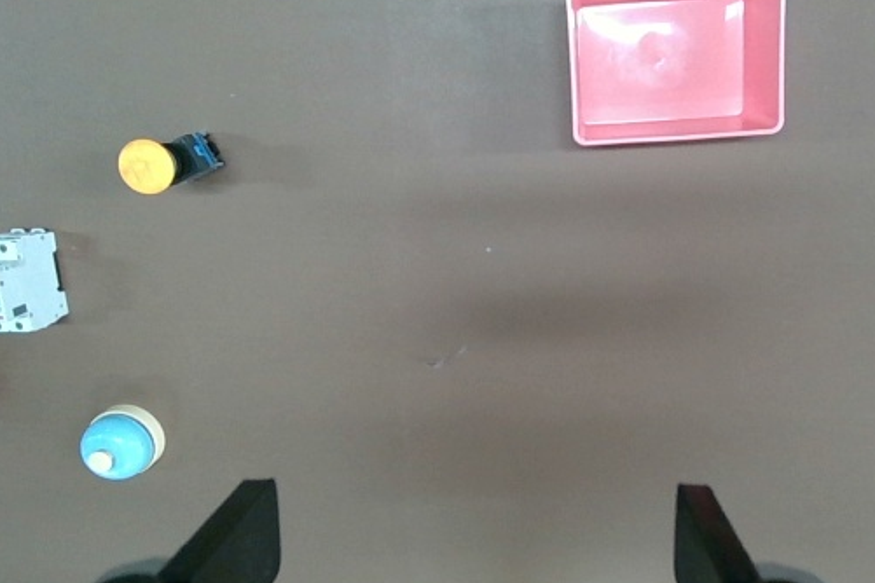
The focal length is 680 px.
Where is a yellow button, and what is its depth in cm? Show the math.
Location: (149, 166)
Edges: (126, 146), (168, 188)
Apparent size = √((168 - 126)² + (188 - 146)²) = 59 px
True size ≈ 4.1 cm
Depth = focal length × true size / apparent size = 680 × 4.1 / 59 = 47.3 cm
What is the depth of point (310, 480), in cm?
61.4
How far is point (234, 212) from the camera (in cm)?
55.7
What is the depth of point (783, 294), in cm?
56.3
